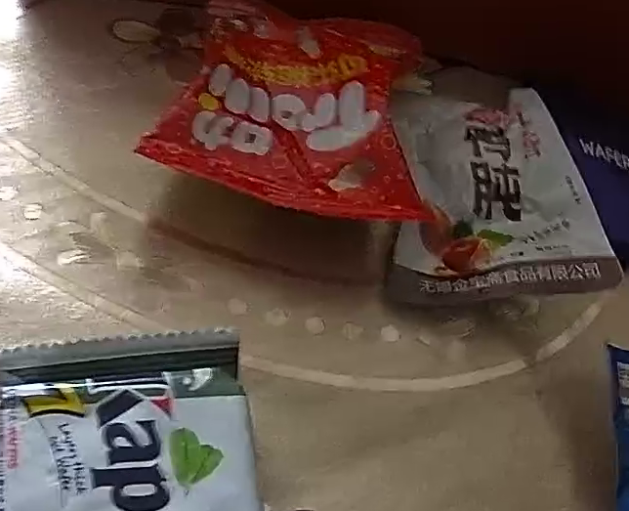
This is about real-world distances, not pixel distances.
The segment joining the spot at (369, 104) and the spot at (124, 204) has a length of 7.5 centimeters.
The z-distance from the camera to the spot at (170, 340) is 15.2 centimeters.
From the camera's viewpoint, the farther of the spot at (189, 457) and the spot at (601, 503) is the spot at (601, 503).
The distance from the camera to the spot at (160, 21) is 24.2 centimeters.
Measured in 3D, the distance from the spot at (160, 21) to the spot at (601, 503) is 20.6 centimeters.
